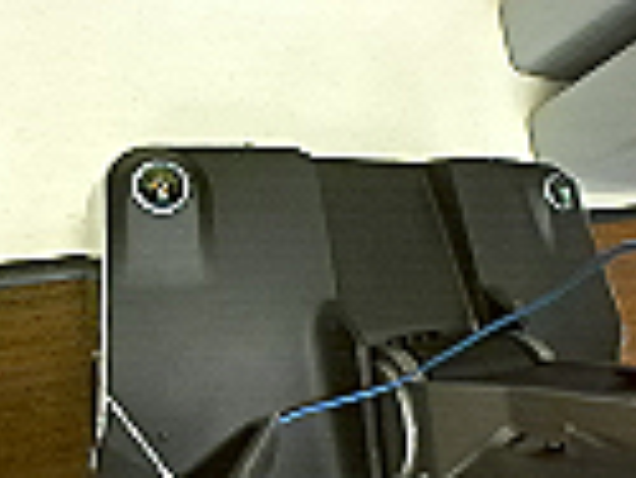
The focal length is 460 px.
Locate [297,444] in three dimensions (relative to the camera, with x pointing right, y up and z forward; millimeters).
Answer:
(-19, -193, 434)

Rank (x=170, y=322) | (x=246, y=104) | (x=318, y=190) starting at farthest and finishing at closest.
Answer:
1. (x=246, y=104)
2. (x=318, y=190)
3. (x=170, y=322)

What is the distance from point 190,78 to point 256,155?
1.260 ft

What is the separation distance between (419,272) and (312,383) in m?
0.207

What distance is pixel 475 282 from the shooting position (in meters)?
0.567

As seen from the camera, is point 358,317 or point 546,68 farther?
point 546,68

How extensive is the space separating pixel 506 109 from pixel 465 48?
0.162 metres

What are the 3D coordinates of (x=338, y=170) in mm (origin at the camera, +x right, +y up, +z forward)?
(27, 89, 596)

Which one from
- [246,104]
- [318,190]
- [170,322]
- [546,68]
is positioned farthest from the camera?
[546,68]

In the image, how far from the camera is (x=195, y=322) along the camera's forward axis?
0.450 metres

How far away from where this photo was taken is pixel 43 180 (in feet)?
2.300

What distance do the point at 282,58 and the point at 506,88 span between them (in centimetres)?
50.2

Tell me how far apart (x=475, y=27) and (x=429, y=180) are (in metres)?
0.581

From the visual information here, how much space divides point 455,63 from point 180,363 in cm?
85.6

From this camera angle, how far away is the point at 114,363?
16.55 inches

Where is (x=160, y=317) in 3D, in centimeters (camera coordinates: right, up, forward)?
(-14.8, -7.4, 44.2)

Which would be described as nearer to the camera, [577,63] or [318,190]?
[318,190]

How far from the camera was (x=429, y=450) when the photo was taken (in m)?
0.378

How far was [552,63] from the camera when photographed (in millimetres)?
978

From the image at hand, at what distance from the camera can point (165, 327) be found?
441 millimetres

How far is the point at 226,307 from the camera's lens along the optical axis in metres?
0.461

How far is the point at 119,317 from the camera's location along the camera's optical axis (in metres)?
0.432

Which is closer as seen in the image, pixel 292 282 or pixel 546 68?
pixel 292 282
